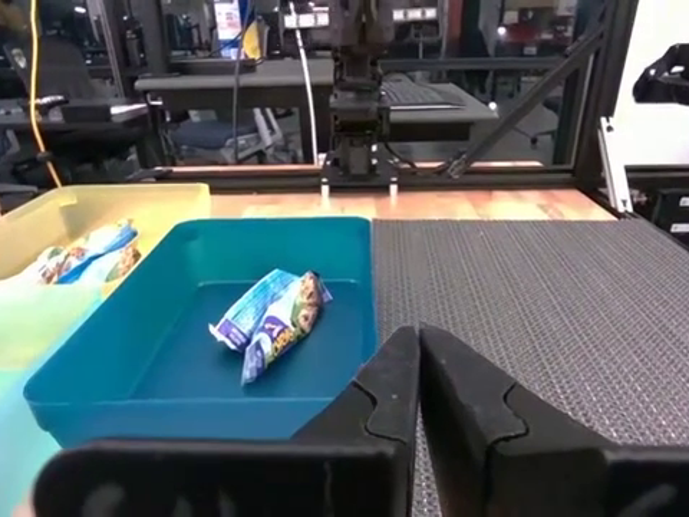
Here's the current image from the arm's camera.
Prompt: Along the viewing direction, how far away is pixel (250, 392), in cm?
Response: Looking through the camera, pixel (250, 392) is about 33.1 cm away.

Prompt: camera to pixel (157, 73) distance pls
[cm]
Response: Pixel (157, 73) is at a depth of 108.1 cm.

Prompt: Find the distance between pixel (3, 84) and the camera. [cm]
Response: The z-distance from the camera to pixel (3, 84) is 347.4 cm.

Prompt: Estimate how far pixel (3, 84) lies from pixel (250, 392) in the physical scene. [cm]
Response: The direct distance between pixel (250, 392) and pixel (3, 84) works out to 420.6 cm.

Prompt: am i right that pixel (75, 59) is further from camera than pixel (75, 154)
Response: Yes.

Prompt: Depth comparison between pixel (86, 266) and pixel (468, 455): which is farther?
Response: Given pixel (86, 266) and pixel (468, 455), the farther one from the lens is pixel (86, 266).

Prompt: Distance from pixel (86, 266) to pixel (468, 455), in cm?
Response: Pixel (468, 455) and pixel (86, 266) sit about 47.8 cm from each other.

